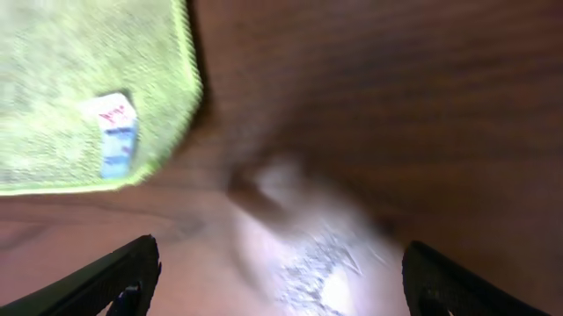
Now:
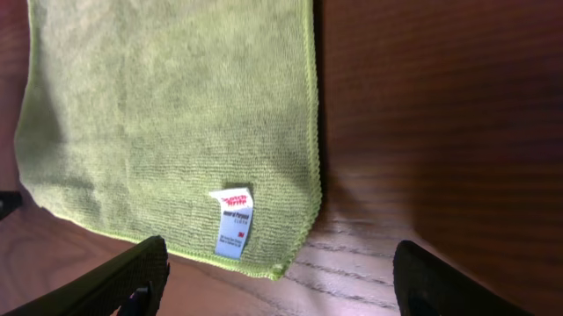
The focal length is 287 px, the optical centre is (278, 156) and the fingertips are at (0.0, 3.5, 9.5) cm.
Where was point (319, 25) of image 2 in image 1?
out of view
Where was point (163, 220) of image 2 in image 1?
[40, 161]
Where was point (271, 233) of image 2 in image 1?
[154, 137]
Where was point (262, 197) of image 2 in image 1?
[142, 102]
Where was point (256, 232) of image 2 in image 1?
[141, 143]
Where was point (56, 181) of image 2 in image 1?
out of view
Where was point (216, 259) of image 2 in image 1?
[103, 183]
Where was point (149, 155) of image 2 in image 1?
[6, 88]
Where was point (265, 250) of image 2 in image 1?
[147, 154]
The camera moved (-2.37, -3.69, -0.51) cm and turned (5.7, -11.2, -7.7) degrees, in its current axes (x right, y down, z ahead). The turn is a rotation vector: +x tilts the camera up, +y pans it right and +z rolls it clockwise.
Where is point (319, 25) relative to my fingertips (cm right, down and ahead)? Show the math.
Same point in image 1: out of view, so can't triangulate
Depth by eye ≈ 12.8 cm
Right of the camera = (x - centre x) · depth / focal length = (319 - 278) · 12.8 / 287 = 1.8 cm
Down from the camera = (y - centre y) · depth / focal length = (25 - 156) · 12.8 / 287 = -5.8 cm
Offset = (right, down, depth) - fingertips = (1.8, -5.8, 12.8) - (0.0, 3.5, 9.5) = (1.8, -9.3, 3.3) cm
If I closed now, would that point be between the fingertips? no
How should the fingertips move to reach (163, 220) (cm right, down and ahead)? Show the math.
Same point in image 1: (40, 161)
Lens distortion: small
Corrected for the turn = (40, 161) rotated by (-5.7, 11.2, 7.7) degrees = (122, 163)
Shift in y = 163 - 220 = -57 px
Pixels from centre = 163 - 156 = 7 px
Depth = (focal length · move down - pixels from centre · move ahead) / shift = (287 · (-3.69) - 7 · (-0.51)) / (-57) = (-1059.03 - (-3.57)) / (-57) = -1055.46 / (-57) = 18.5 cm
Right of the camera ≈ -7.6 cm
Down from the camera ≈ 4.2 cm
Offset = (right, down, depth) - fingertips = (-7.6, 4.2, 18.5) - (0.0, 3.5, 9.5) = (-7.6, 0.7, 9.0) cm
If I closed now, would that point be between the fingertips? no
